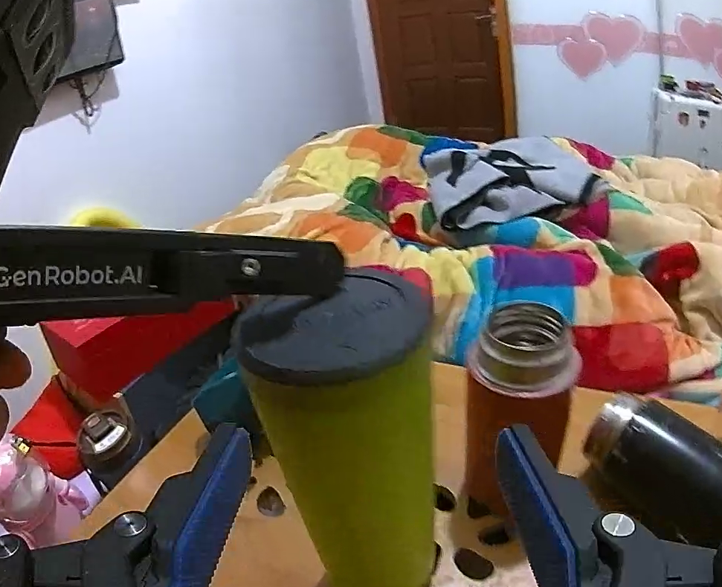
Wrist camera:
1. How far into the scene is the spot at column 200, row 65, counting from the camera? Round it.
Roughly 62 inches from the viewpoint.
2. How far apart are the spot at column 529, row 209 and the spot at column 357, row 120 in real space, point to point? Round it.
It's about 90 inches.
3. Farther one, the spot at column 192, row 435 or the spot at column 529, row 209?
I think the spot at column 529, row 209.
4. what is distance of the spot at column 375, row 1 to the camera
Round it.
98 inches, roughly.
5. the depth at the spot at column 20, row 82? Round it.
About 4 inches.
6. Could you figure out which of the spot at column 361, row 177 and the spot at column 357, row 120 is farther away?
The spot at column 357, row 120, I'd say.
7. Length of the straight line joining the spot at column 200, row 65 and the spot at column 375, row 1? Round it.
About 59 inches.
